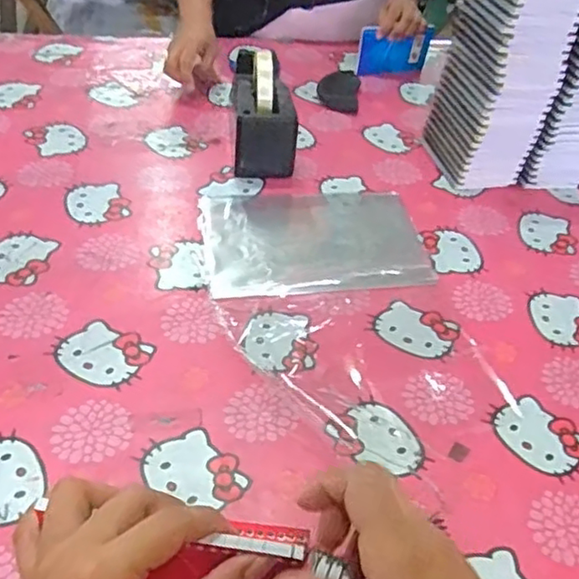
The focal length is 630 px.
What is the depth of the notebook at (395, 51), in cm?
107.8
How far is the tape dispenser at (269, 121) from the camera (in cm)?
86.3
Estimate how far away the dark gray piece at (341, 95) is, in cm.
101.5
